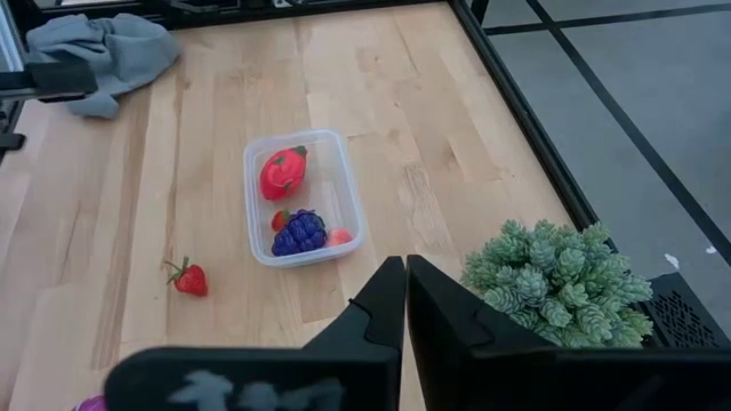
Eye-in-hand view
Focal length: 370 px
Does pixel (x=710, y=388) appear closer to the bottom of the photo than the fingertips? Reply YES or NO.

YES.

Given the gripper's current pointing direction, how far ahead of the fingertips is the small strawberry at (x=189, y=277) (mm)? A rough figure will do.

The small strawberry at (x=189, y=277) is 242 millimetres ahead.

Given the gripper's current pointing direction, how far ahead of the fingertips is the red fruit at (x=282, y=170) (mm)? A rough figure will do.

The red fruit at (x=282, y=170) is 332 millimetres ahead.

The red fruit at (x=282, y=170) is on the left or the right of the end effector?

The answer is left.

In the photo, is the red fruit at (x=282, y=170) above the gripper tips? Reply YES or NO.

YES.

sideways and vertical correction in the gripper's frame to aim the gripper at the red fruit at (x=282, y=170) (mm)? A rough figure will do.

The gripper should go 111 millimetres to the left and 58 millimetres down.

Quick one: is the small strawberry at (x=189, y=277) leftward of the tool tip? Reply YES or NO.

YES.

